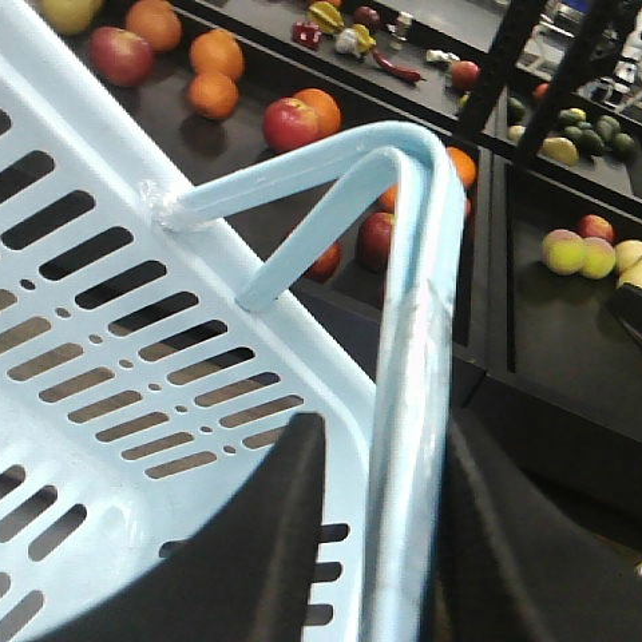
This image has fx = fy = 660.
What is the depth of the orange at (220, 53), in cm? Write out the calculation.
True size ≈ 9.0 cm
Endpoints: (190, 47), (242, 58)
Size in the image = √((242 − 190)² + (58 − 47)²) = 53 px
Depth = focal length × true size ÷ size in the image = 660 × 9.0 ÷ 53 = 112.1 cm
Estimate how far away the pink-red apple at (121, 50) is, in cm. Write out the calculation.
True size ≈ 8.1 cm
Endpoints: (113, 83), (126, 31)
Size in the image = √((126 − 113)² + (83 − 31)²) = 54 px
Depth = focal length × true size ÷ size in the image = 660 × 8.1 ÷ 54 = 99.0 cm
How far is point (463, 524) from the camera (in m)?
0.091
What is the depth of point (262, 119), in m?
1.069
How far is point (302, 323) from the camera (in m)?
0.252
